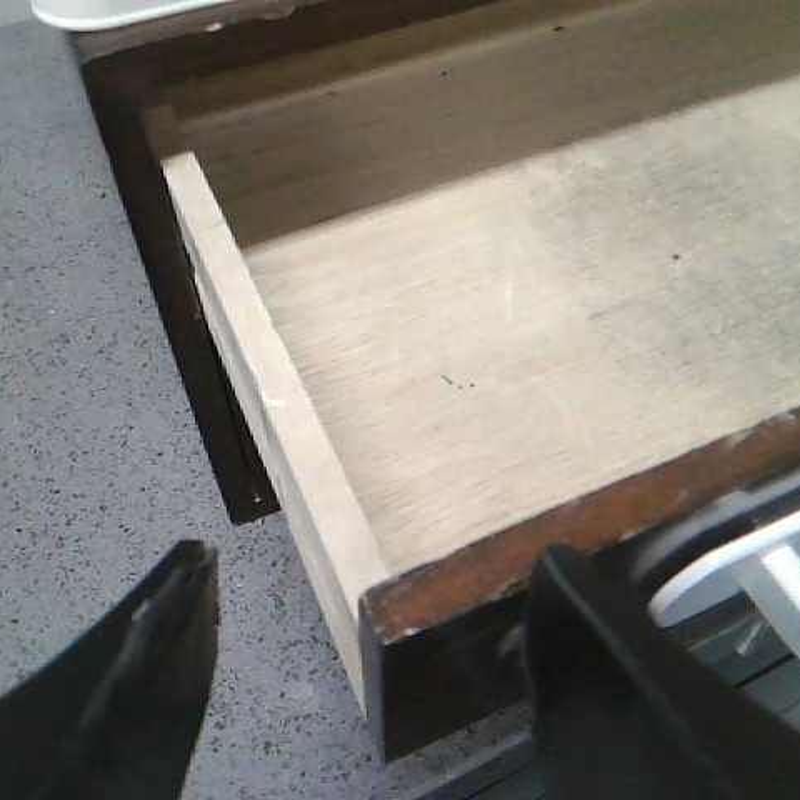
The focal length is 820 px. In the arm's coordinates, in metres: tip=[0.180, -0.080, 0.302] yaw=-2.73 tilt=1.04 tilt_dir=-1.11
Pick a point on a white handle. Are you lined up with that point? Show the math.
White handle: at (789, 584)
Going straight down, the gripper lands at: (373, 624)
Gap right in the image ≈ 0.076 m
Gap up in the image ≈ 0.018 m
Image right, in the arm's axes = (cos(yaw), sin(yaw)) = (cos(-2.73), sin(-2.73)) = (-0.916, -0.400)
Image up, in the arm's axes = (-sin(yaw), cos(yaw)) = (0.400, -0.916)
Move = gap right × image right + gap up × image up = 0.076 × (-0.916, -0.400) + 0.018 × (0.400, -0.916) = (-0.062, -0.047) m
Goal = tip + move = (0.180, -0.080) + (-0.062, -0.047) = (0.118, -0.127) m
Distance to move = √((-0.062)² + (-0.047)²) = 0.078 m
Lined up (within 0.02 m)? 0.078 ≥ 0.02, so no
